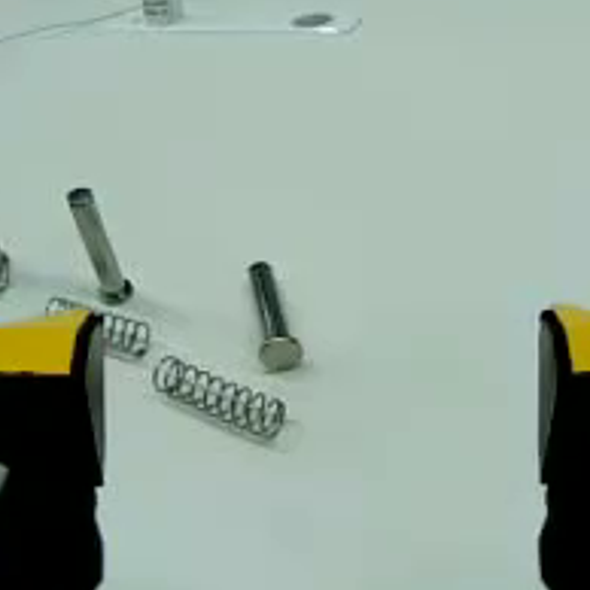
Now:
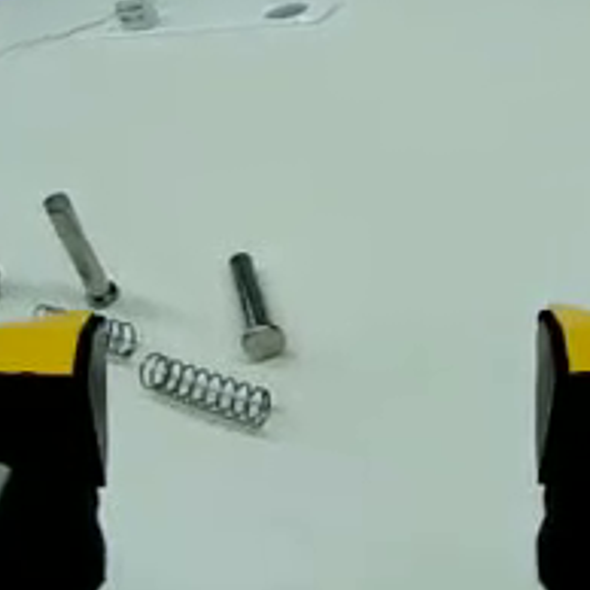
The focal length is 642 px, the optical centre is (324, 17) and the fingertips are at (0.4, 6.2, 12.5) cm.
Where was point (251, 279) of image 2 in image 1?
[271, 289]
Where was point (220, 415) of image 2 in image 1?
[233, 423]
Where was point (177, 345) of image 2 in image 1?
[193, 350]
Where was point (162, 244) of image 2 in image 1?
[181, 246]
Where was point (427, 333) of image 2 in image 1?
[441, 352]
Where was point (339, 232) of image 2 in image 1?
[358, 247]
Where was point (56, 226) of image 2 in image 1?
[77, 220]
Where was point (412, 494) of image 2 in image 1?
[420, 510]
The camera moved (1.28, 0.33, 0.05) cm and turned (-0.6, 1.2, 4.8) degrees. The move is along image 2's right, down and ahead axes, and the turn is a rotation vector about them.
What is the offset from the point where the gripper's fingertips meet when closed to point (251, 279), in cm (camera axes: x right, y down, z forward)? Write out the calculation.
Match in image 1: (271, 289)
Lens distortion: too large to triangulate
Estimated depth ≈ 25.2 cm
Right of the camera ≈ -3.0 cm
Down from the camera ≈ 11.0 cm
Offset = (right, down, depth) - fingertips = (-3.0, 11.0, 25.2) - (0.4, 6.2, 12.5) = (-3.4, 4.8, 12.7) cm
If I closed now, would that point be between the fingertips? no
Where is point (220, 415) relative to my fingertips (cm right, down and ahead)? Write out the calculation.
Match in image 1: (233, 423)
Lens distortion: too large to triangulate
Estimated depth ≈ 19.8 cm
Right of the camera ≈ -3.8 cm
Down from the camera ≈ 14.4 cm
Offset = (right, down, depth) - fingertips = (-3.8, 14.4, 19.8) - (0.4, 6.2, 12.5) = (-4.2, 8.2, 7.3) cm
If I closed now, would that point be between the fingertips? no
